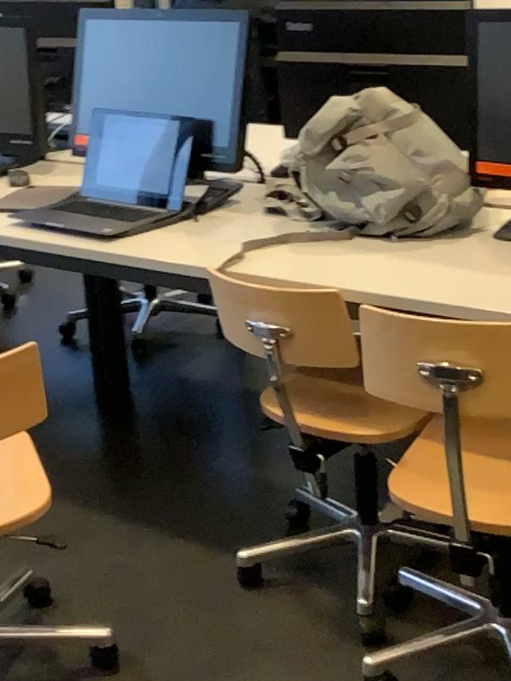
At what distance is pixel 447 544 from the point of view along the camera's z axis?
2.98 m

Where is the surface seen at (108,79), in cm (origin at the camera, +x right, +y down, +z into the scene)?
(-38, -67, 341)

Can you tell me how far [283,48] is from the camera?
3.57m

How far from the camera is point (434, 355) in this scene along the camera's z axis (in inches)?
88.4

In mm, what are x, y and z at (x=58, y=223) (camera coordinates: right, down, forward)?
(-489, -289, 3296)

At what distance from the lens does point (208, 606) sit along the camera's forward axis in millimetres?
2918

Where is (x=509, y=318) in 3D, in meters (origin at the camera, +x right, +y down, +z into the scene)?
(0.44, -0.04, 2.30)

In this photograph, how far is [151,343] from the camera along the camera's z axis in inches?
176

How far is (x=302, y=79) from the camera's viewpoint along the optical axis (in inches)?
139

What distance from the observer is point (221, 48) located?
3.26 meters

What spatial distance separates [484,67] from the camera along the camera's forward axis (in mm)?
2908

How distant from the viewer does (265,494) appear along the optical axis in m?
3.41

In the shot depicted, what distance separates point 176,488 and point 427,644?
1.02m
